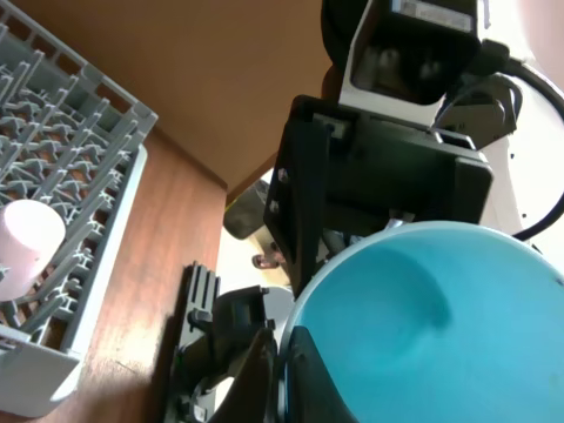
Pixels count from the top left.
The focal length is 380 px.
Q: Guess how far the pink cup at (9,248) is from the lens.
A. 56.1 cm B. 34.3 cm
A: B
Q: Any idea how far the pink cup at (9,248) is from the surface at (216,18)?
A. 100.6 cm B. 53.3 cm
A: B
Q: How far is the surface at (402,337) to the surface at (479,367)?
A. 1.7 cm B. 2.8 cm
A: B
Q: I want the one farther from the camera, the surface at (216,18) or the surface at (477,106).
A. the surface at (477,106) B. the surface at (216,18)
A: B
